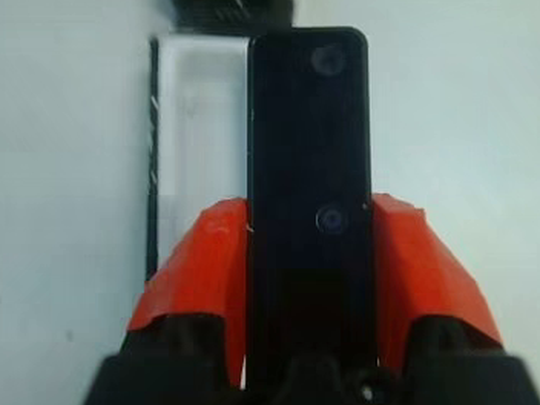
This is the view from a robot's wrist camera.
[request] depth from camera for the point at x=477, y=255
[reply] 188 millimeters.
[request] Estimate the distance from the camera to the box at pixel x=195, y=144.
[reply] 196 millimeters.
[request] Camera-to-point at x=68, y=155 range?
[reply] 196 millimeters.
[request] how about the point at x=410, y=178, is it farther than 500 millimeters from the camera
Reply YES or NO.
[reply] NO.
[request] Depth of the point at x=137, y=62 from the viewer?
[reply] 212 millimeters.
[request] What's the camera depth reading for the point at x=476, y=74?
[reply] 217 millimeters.
